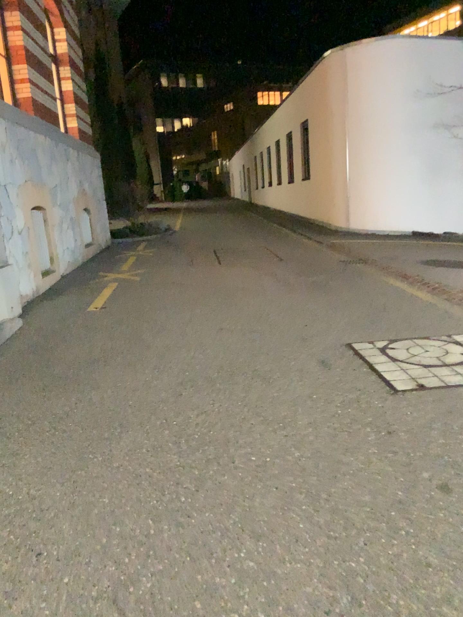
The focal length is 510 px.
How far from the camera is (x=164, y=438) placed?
9.82 feet

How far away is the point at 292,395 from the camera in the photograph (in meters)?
3.48

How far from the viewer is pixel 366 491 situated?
7.84 feet

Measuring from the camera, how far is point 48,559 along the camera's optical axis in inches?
81.3

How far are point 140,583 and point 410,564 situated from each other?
1.02 meters

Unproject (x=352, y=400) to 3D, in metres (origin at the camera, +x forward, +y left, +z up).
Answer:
(3.36, -0.80, -0.65)

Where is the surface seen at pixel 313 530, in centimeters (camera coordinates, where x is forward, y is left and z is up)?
(216, -35, -97)

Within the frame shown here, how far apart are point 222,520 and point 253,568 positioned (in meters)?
0.33

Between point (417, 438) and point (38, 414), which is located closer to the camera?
point (417, 438)

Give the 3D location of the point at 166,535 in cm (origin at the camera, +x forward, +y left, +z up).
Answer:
(217, 27, -99)

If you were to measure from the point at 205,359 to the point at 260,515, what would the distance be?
6.61 ft

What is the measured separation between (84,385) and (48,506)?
1487mm

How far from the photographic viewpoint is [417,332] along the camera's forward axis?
4.43 m

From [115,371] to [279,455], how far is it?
5.88 ft

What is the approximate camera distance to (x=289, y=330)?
4.68 m

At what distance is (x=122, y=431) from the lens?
10.2ft

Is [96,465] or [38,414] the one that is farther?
[38,414]

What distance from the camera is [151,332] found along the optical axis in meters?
4.93

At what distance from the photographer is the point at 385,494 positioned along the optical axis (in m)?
2.36

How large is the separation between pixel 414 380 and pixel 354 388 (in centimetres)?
44
